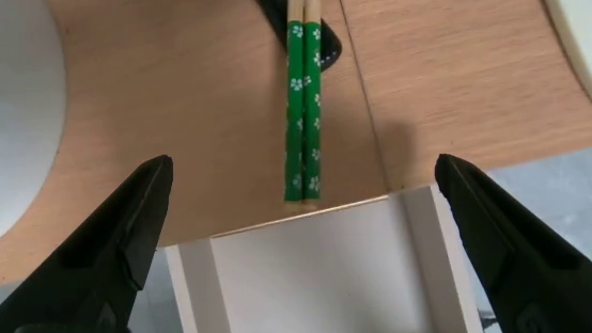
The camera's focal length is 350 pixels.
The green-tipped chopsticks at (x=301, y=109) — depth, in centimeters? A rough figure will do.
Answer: About 15 centimeters.
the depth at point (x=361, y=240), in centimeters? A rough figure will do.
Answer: About 56 centimeters.
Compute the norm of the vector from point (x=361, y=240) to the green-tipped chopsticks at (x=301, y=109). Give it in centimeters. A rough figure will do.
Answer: About 44 centimeters.
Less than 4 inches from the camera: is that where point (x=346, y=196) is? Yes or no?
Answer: No.
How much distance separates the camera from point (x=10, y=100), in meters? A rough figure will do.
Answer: About 0.13 meters.
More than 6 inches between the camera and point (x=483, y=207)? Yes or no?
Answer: No.
